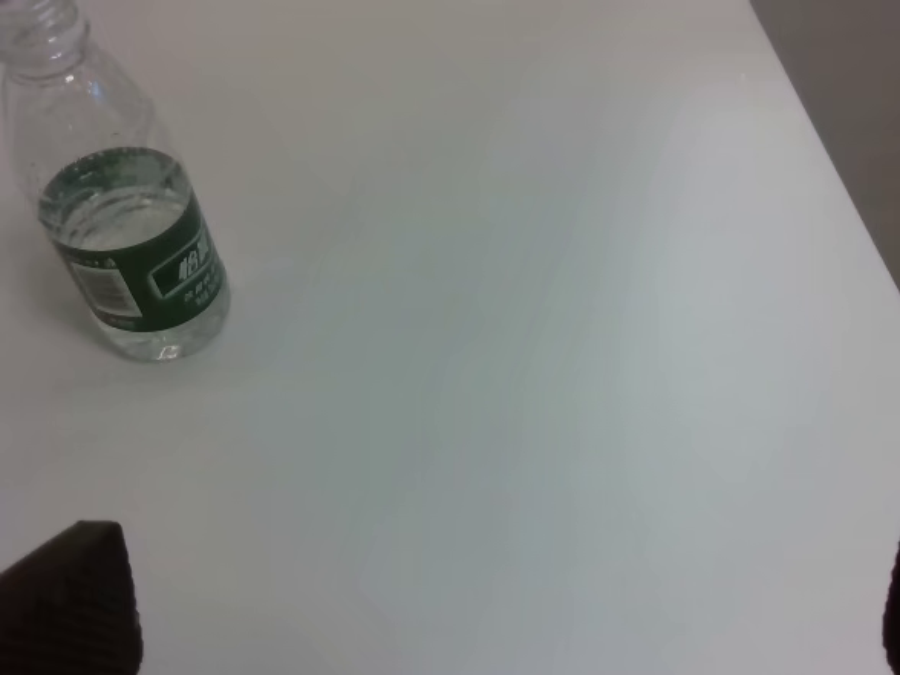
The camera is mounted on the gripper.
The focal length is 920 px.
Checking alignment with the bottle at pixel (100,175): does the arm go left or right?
Easy: left.
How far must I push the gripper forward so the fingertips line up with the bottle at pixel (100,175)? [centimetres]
Roughly 25.4 cm.
